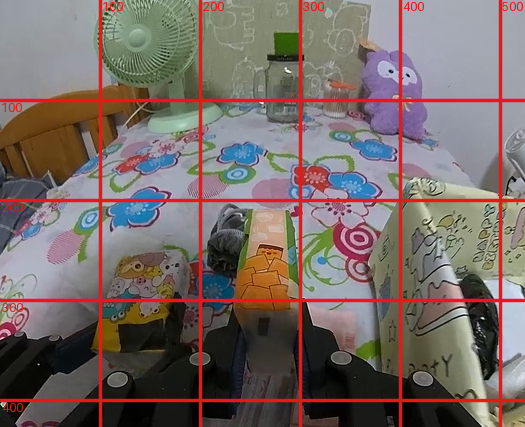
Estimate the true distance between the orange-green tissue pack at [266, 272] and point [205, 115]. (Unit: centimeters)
50.9 cm.

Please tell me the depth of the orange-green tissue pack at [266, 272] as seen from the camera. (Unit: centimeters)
10.1 cm.

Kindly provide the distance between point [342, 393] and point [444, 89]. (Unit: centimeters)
73.6 cm.

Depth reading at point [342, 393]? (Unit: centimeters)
6.2 cm.

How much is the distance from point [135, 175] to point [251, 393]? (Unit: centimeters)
35.1 cm.

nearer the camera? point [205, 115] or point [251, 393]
Point [251, 393].

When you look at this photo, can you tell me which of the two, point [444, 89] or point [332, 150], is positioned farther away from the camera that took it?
Point [444, 89].

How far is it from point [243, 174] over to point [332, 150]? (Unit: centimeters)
15.8 cm.

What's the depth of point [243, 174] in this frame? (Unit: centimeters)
35.8 cm.

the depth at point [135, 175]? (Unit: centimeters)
38.1 cm.

